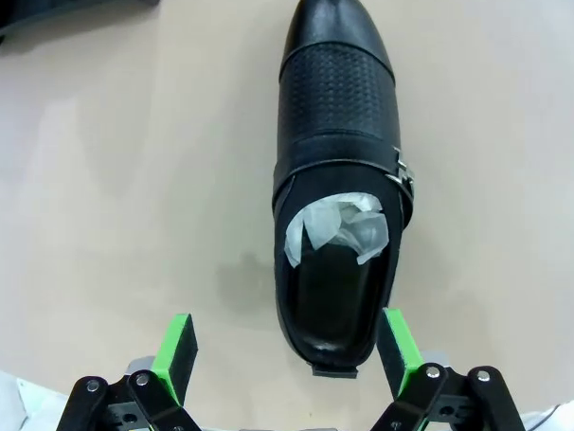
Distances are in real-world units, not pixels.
Going straight from the point at 66,70 to the point at 266,27 covers 19.7 cm.
A string stretched from the point at 67,128 to the point at 345,419 would measure 37.6 cm.
The straight-line distance between the point at 103,82 and the point at 206,257 is 18.3 cm.
